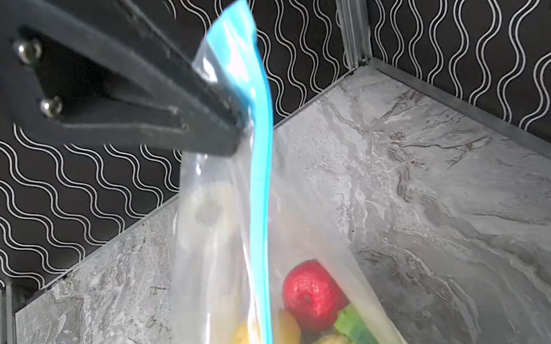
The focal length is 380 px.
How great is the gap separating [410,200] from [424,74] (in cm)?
25.8

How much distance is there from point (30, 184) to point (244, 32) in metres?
0.58

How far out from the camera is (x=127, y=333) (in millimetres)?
480

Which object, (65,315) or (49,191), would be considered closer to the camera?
(65,315)

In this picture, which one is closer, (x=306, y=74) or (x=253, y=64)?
(x=253, y=64)

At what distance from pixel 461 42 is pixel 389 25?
0.14 meters

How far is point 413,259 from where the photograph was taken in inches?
16.84

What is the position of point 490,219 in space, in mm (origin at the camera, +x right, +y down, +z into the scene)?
(247, 52, 432)

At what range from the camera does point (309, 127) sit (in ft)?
2.09

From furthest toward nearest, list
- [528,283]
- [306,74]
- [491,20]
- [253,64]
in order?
[306,74] → [491,20] → [528,283] → [253,64]

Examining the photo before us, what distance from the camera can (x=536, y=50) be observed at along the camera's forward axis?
0.47 metres

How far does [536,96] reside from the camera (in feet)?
1.61

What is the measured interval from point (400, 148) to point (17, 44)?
50.3 centimetres

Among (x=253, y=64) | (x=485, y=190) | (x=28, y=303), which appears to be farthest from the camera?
(x=28, y=303)

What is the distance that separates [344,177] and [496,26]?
257mm

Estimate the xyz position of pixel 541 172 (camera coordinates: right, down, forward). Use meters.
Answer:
(0.315, 0.002, 0.451)

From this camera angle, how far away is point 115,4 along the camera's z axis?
104 mm

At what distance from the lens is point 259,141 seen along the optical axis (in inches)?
4.08

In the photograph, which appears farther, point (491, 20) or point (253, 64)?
point (491, 20)

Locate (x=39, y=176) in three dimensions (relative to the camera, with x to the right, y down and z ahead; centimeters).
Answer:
(-35.2, 0.8, 55.8)

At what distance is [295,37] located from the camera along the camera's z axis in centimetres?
68.1

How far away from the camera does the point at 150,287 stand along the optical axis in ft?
1.70

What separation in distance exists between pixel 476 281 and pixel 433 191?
12.4 centimetres
